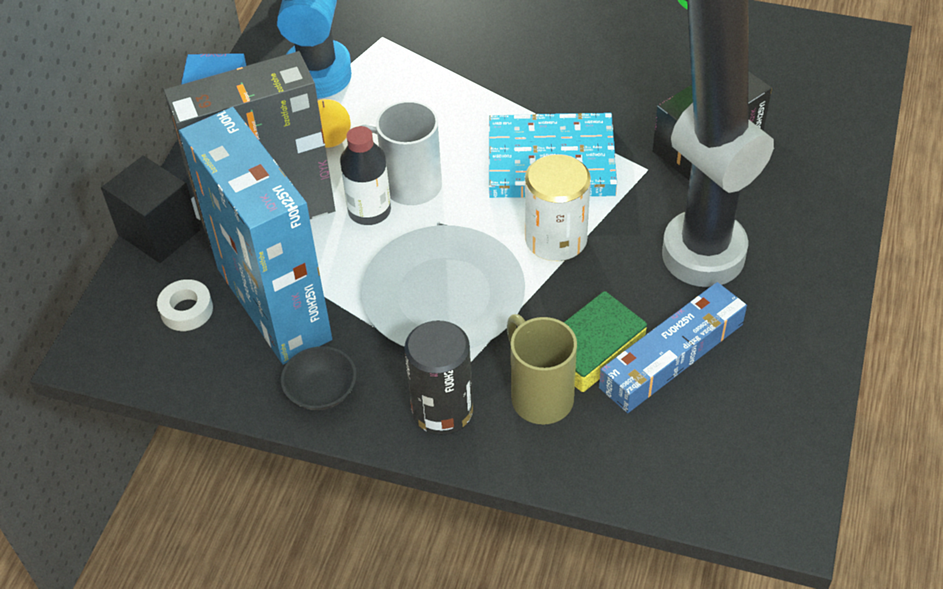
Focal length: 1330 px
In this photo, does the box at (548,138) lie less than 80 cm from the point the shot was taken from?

nope

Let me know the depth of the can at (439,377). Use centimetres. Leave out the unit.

132

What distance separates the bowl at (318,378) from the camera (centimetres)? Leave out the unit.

146

